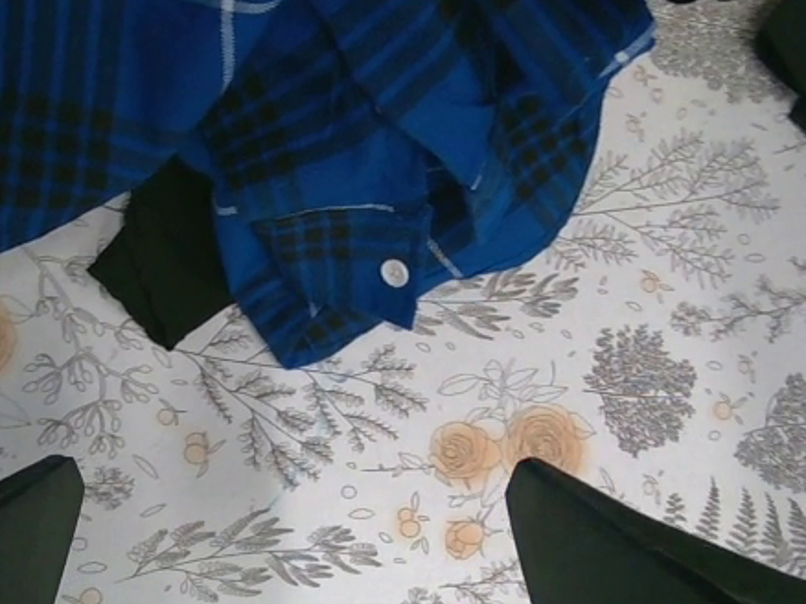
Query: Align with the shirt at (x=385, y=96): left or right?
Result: Right!
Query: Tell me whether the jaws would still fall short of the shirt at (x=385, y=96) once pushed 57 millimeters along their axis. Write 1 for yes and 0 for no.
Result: 1
